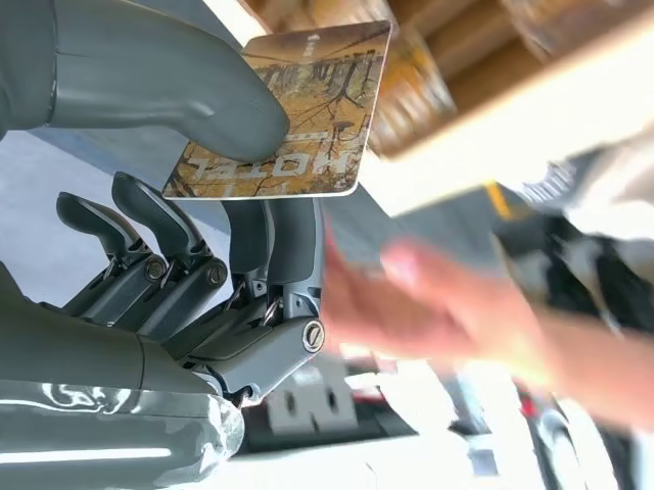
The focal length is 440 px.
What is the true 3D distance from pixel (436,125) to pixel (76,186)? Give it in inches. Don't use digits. eighty-four inches
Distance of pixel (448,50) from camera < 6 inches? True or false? false
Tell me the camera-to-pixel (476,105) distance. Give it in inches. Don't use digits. eleven inches
